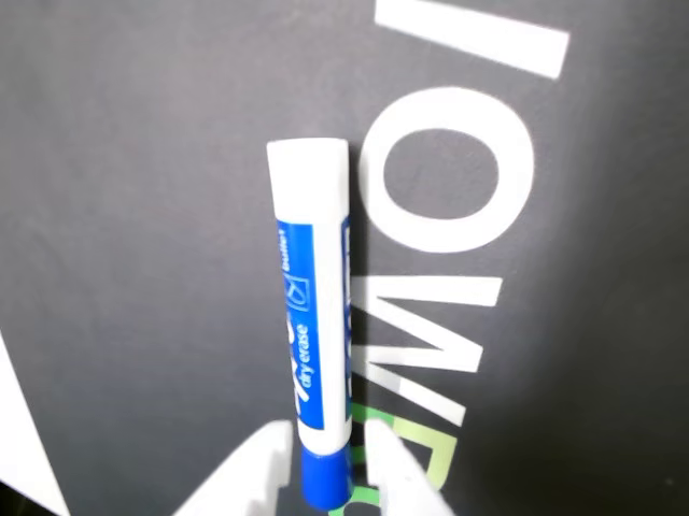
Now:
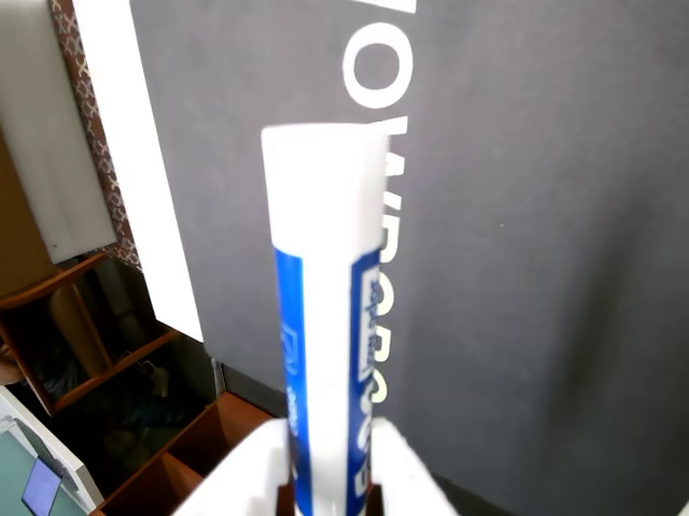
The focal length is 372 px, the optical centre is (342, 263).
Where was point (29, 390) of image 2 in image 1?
out of view
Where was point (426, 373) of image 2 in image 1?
out of view
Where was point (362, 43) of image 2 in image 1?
[405, 128]
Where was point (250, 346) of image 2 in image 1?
out of view
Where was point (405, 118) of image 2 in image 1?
[497, 281]
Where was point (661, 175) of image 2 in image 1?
out of view
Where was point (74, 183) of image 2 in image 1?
out of view
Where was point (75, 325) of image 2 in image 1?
out of view
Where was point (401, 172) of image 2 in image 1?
[476, 367]
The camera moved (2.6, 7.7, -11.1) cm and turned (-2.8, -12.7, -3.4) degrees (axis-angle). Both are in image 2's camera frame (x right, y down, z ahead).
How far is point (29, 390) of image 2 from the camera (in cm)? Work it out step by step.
Same point in image 1: out of view, so can't triangulate
Depth ≈ 148.8 cm
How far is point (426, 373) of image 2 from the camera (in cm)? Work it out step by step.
Same point in image 1: out of view, so can't triangulate
Depth ≈ 25.4 cm
